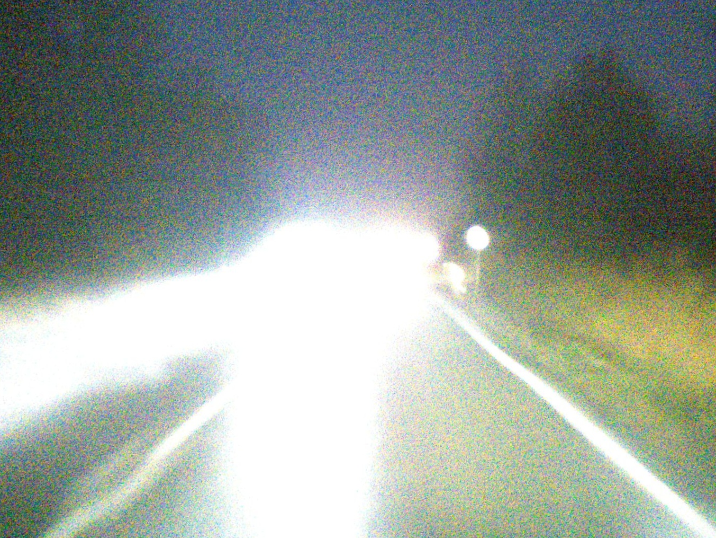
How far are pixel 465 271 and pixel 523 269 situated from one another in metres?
2.44

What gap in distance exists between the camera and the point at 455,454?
6882 millimetres

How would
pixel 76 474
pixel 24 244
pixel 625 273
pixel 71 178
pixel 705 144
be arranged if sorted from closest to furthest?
pixel 76 474
pixel 705 144
pixel 625 273
pixel 24 244
pixel 71 178

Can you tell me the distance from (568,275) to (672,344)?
1773cm

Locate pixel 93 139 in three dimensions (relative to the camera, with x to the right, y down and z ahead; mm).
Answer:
(-10129, -4727, 33500)

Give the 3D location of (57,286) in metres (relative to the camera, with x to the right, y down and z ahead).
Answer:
(-8.77, 0.49, 25.68)

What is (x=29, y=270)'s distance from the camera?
24895 millimetres

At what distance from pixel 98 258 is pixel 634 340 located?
66.9ft

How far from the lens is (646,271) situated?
23765 mm

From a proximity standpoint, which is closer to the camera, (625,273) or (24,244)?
(625,273)

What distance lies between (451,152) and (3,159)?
17750 mm

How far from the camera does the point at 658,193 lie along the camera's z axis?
85.3 feet

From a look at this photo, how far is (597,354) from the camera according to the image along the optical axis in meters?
14.7

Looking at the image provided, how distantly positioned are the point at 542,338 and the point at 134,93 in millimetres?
29139

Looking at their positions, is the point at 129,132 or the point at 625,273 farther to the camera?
the point at 129,132

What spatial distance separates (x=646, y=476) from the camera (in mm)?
6200

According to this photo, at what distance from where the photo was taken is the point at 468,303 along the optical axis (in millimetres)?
35924

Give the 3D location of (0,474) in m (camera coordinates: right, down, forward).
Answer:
(-2.55, 1.39, 6.33)

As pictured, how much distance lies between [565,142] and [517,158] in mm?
6810

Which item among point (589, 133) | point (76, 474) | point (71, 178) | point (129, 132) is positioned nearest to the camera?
point (76, 474)

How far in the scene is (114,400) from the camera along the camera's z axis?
9.50 m

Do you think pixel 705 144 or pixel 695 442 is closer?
pixel 695 442

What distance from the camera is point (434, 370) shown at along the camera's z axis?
11894 millimetres
